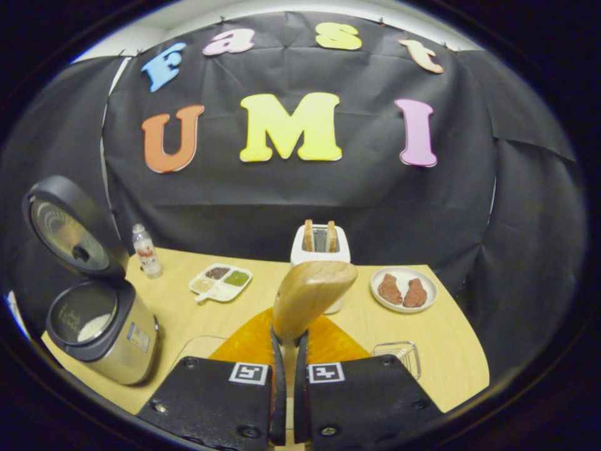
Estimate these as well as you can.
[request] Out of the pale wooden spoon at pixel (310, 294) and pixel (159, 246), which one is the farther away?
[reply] pixel (159, 246)
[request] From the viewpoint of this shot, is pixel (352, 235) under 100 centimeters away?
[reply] yes
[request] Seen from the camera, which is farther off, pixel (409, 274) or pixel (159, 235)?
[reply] pixel (159, 235)
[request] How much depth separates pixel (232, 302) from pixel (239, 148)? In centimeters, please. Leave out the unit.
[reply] 19.1
